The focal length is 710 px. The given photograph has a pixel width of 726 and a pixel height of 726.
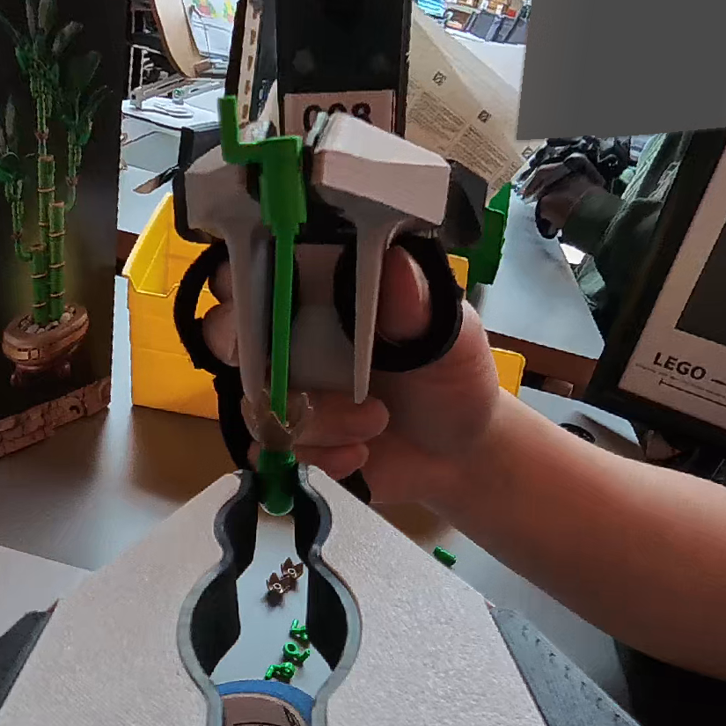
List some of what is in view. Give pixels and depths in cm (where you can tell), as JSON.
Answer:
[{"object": "thin bright-green plastic lego rod", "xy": [282, 288], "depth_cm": 13.4}, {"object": "yellow plastic bin", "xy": [158, 325]}]

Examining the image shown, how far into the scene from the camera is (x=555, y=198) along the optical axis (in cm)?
117.6

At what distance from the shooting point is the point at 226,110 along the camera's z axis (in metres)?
0.13

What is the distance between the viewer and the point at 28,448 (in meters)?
0.44

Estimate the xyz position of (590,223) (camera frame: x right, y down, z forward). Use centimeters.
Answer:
(28.5, -15.9, 105.4)

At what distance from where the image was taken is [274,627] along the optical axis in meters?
0.36

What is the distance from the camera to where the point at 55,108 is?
400 millimetres

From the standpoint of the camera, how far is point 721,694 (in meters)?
0.37

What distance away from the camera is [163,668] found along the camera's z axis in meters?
0.08

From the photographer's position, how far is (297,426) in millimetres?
147
